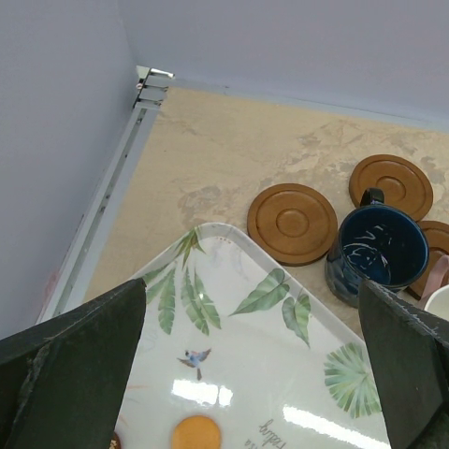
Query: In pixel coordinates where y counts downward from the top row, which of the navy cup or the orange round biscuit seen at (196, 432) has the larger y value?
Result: the orange round biscuit
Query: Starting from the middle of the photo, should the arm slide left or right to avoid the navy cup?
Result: left
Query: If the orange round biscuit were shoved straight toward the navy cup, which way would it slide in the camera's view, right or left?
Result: right
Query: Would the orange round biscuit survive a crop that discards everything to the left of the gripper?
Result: no
